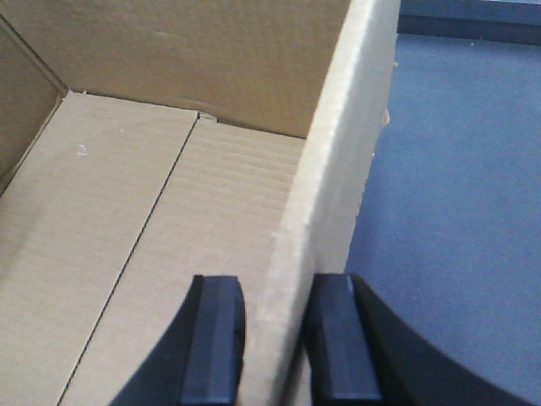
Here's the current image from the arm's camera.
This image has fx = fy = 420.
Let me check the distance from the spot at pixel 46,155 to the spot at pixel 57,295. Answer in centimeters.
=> Roughly 13.5 centimeters.
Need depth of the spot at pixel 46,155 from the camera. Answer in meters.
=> 0.376 meters.
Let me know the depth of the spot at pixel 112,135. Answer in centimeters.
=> I'd say 36.8 centimeters.
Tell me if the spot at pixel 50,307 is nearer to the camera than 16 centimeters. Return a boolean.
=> False
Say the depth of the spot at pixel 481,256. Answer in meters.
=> Looks like 0.521 meters.
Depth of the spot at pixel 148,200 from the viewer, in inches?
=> Roughly 13.0 inches from the viewpoint.
